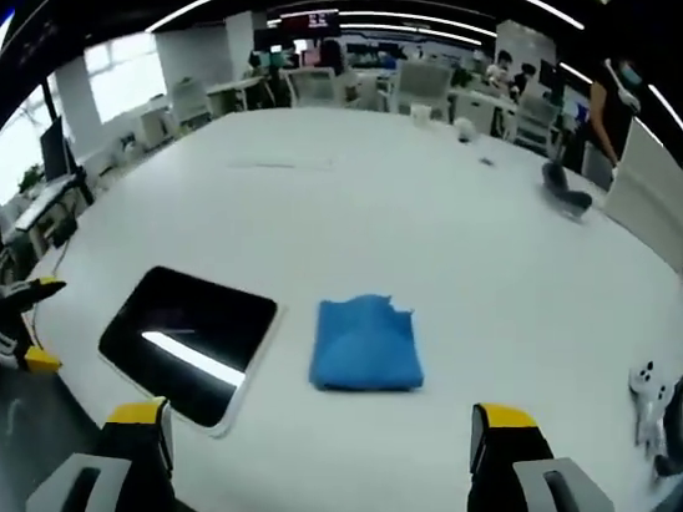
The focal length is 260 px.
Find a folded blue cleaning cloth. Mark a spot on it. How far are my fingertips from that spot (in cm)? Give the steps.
Where the fingertips would meet: pixel (331, 394), depth ≈ 12.8 cm
Folded blue cleaning cloth: pixel (367, 343), depth ≈ 23.9 cm
Ahead = object depth - fingertip depth = 23.9 - 12.8 = 11.1 cm
Right of the fingertips ≈ 4.3 cm
Down from the fingertips ≈ -0.3 cm
Straight-line distance = √(ahead² + right² + down²) = √(11.1² + 4.3² + (-0.3)²) = 11.9 cm
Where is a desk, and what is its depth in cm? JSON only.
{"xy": [419, 208], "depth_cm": 40.2}
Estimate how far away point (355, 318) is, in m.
0.261
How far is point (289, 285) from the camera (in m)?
0.315
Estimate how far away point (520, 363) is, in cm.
21.9
